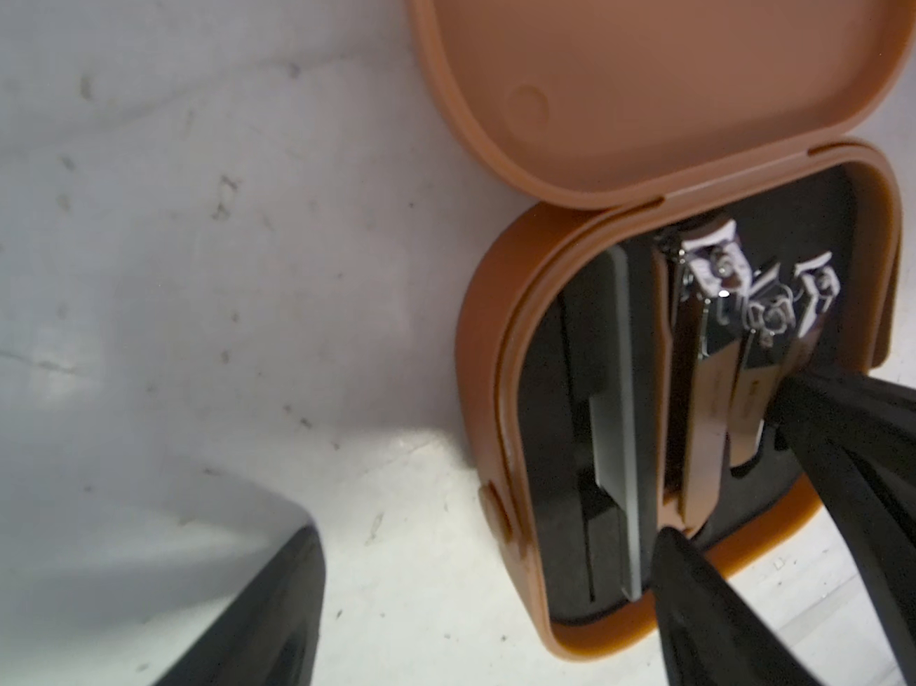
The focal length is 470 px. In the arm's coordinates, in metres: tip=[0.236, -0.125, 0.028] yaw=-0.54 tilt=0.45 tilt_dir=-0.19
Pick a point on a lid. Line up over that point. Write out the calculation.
Lid: at (656, 25)
Spot straight below the gripper: (486, 538)
Gap right in the picture ≈ 0.032 m
Gap up in the picture ≈ 0.092 m
Picture right, in the arm's axes = (cos(yaw), sin(yaw)) = (cos(-0.54), sin(-0.54)) = (0.858, -0.514)
Picture up, in the arm's axes = (-sin(yaw), cos(yaw)) = (0.514, 0.858)
Move = gap right × picture right + gap up × picture up = 0.032 × (0.858, -0.514) + 0.092 × (0.514, 0.858) = (0.075, 0.062) m
Target = tip + move = (0.236, -0.125) + (0.075, 0.062) = (0.311, -0.063) m
Length of the move = √(0.075² + 0.062²) = 0.097 m
Lined up already (within 0.02 m)? 0.097 ≥ 0.02, so no
